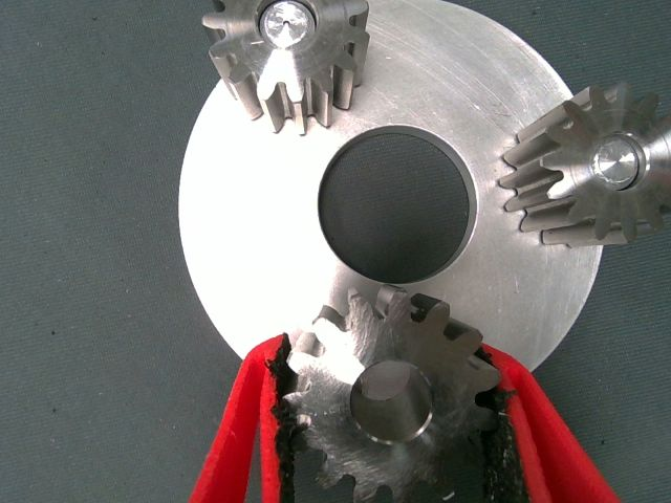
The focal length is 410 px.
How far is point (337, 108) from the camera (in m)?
0.127
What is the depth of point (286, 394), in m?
0.078
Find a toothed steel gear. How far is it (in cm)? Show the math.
Location: (590, 180)
Edges: (585, 89), (585, 244)
Size in the image = 244 - 89 = 155 px
Actual size ≈ 4.1 cm
Depth = focal length × actual size / size in the image = 410 × 4.1 / 155 = 10.8 cm
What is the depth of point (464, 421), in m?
0.073
